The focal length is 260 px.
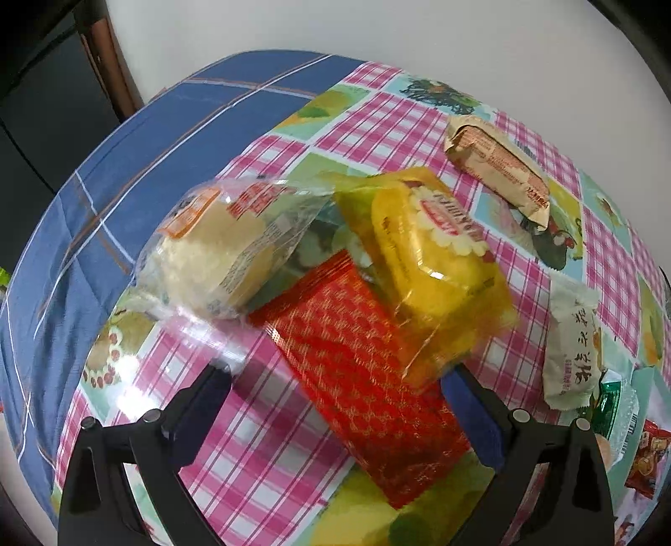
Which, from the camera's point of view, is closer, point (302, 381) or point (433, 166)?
point (302, 381)

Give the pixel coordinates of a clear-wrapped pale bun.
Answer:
[218,252]

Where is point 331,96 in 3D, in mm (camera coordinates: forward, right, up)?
(204, -3, 189)

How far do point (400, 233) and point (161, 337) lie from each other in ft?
0.444

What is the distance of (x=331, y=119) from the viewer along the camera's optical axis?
7.33 inches

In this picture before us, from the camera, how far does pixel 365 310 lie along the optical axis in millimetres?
116

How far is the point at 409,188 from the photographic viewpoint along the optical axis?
0.098 metres

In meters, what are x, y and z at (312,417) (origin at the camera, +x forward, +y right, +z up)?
(0.109, -0.010, -0.060)

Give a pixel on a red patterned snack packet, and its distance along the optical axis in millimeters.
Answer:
(361, 370), 106 millimeters

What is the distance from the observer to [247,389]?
4.45 inches

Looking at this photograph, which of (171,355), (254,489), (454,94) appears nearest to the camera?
(254,489)

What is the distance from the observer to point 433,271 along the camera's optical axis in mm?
91

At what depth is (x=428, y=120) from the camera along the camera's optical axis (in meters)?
0.187

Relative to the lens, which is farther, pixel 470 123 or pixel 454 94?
pixel 454 94

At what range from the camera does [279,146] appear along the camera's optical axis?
0.568 feet

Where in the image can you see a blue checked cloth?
(105, 189)

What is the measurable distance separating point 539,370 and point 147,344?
23.5 centimetres

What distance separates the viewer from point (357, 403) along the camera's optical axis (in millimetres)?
100

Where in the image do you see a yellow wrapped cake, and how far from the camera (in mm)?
[436, 261], 90 mm

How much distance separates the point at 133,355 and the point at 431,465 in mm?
170
